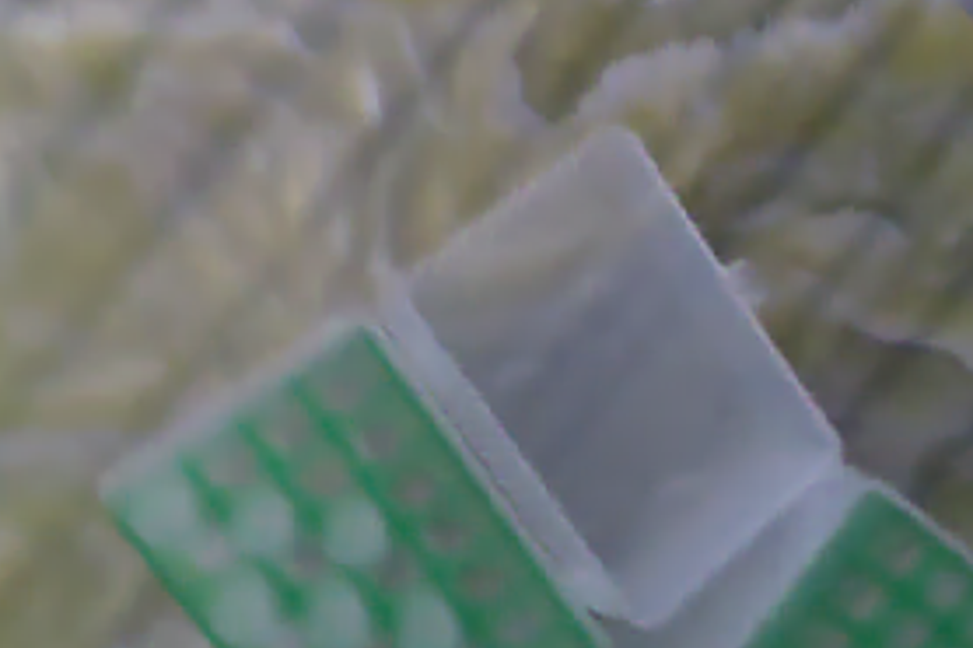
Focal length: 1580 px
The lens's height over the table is 55.8 centimetres.
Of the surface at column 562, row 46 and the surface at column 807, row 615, the surface at column 562, row 46 is lower.
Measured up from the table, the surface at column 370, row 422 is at 13.5 centimetres.
